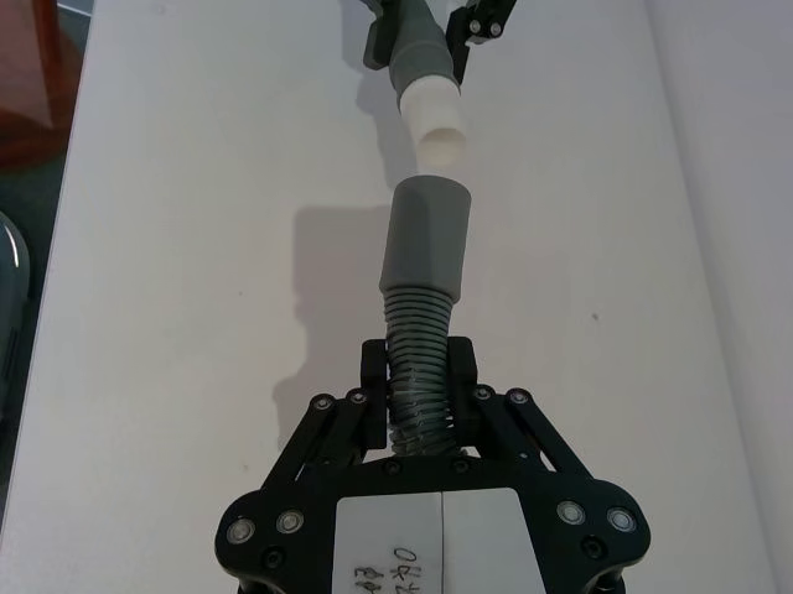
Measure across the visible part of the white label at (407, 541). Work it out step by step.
Actual size ≈ 4.0 cm
Edge pixels: (335, 541), (530, 541)
Apparent size = 530 - 335 = 195 px
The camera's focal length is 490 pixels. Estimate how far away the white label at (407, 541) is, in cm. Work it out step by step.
Depth = focal length * actual size / apparent size = 490 * 4.0 / 195 = 10.1 cm
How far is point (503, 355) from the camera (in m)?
0.290
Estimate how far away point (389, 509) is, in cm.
10.5
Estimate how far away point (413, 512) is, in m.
0.104
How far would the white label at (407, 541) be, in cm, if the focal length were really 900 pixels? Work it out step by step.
Depth = focal length * actual size / apparent size = 900 * 4.0 / 195 = 18.5 cm
